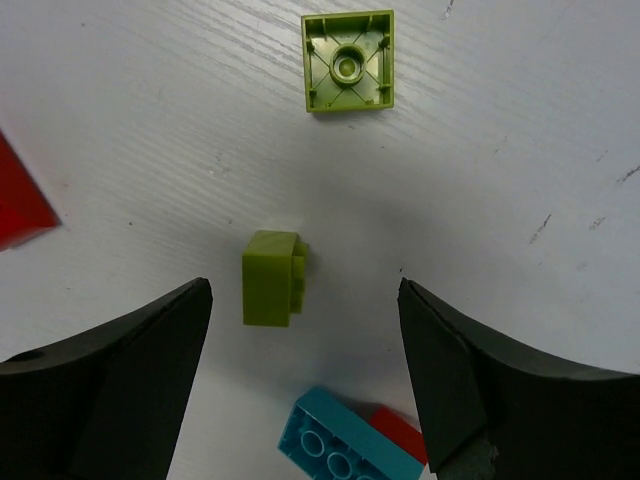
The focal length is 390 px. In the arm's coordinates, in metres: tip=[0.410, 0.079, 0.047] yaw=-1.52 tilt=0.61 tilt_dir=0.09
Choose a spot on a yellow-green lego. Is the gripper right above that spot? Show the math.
Yellow-green lego: at (274, 257)
Spot straight below the gripper: (305, 278)
Error right in the picture ≈ -0.011 m
Error up in the picture ≈ 0.011 m
Picture right, in the arm's axes = (cos(yaw), sin(yaw)) = (cos(-1.52), sin(-1.52)) = (0.051, -0.999)
Picture up, in the arm's axes = (-sin(yaw), cos(yaw)) = (0.999, 0.051)
Move = error right × picture right + error up × picture up = -0.011 × (0.051, -0.999) + 0.011 × (0.999, 0.051) = (0.010, 0.012) m
New position = tip + move = (0.410, 0.079) + (0.010, 0.012) = (0.420, 0.091) m
Distance to move = √(0.010² + 0.012²) = 0.016 m
Lined up (within 0.02 m)? 0.016 < 0.02, so yes
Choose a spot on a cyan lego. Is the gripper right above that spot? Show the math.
Cyan lego: at (327, 440)
Spot straight below the gripper: (305, 278)
Error right in the picture ≈ 0.010 m
Error up in the picture ≈ -0.083 m
Picture right, in the arm's axes = (cos(yaw), sin(yaw)) = (cos(-1.52), sin(-1.52)) = (0.051, -0.999)
Picture up, in the arm's axes = (-sin(yaw), cos(yaw)) = (0.999, 0.051)
Move = error right × picture right + error up × picture up = 0.010 × (0.051, -0.999) + (-0.083) × (0.999, 0.051) = (-0.082, -0.014) m
New position = tip + move = (0.410, 0.079) + (-0.082, -0.014) = (0.328, 0.065) m
Distance to move = √((-0.082)² + (-0.014)²) = 0.083 m
Lined up (within 0.02 m)? 0.083 ≥ 0.02, so no
